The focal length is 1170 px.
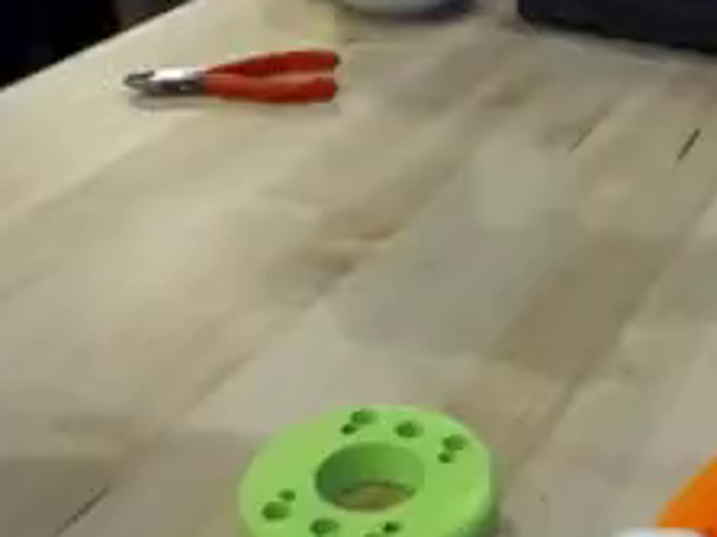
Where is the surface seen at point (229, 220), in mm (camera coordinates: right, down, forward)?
(-64, -24, 630)

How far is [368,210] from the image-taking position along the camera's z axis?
627 millimetres

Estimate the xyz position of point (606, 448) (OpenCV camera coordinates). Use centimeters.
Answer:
(9.5, 6.9, 44.1)

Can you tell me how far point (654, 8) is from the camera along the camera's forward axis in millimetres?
797

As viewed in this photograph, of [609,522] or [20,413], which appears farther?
[20,413]

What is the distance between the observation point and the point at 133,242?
0.61 m

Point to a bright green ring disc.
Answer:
[368,503]

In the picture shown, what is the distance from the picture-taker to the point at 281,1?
93.7cm

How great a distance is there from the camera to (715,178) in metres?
0.64

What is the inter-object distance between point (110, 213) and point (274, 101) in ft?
0.53

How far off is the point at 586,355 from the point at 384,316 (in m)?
0.10

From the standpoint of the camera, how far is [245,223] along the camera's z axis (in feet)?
2.05

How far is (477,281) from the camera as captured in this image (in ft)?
1.83

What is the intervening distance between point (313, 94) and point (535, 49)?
0.17m

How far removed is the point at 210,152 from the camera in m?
0.70

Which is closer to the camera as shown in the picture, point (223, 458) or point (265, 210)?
point (223, 458)

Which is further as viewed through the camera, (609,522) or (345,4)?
(345,4)

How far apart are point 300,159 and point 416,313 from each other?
0.18 metres
